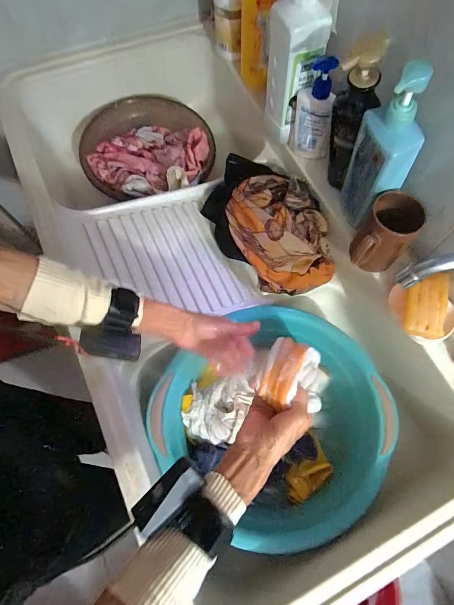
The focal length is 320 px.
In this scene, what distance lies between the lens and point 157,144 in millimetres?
878

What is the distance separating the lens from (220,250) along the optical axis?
2.194 feet

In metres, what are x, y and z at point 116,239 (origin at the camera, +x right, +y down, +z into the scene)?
(-0.206, -0.115, 0.639)

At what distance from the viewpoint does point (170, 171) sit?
2.453 ft

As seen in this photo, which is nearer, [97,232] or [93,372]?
[93,372]

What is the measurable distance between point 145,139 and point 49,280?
645 millimetres

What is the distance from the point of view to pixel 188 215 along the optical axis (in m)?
0.699

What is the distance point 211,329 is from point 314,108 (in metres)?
0.431

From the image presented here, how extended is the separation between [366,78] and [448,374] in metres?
0.451

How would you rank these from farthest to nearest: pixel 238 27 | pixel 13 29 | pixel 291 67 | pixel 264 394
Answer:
pixel 13 29 > pixel 238 27 > pixel 291 67 > pixel 264 394

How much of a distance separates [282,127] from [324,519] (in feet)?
2.334

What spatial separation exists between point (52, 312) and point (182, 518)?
27.3 centimetres

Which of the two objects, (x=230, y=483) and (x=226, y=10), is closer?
(x=230, y=483)

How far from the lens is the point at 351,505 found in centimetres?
47.5

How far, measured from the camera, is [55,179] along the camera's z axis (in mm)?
878

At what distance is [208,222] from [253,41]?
38.7cm

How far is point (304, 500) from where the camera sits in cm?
51.6

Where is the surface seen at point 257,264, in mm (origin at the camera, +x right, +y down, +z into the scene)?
(61, -66, 604)

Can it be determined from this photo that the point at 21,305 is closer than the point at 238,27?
Yes

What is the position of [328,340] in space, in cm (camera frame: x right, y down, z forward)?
(19.3, 7.6, 58.6)

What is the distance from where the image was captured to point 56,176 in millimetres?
878

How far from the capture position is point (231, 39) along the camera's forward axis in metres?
0.745

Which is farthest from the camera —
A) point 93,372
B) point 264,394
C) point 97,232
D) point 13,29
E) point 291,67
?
point 13,29
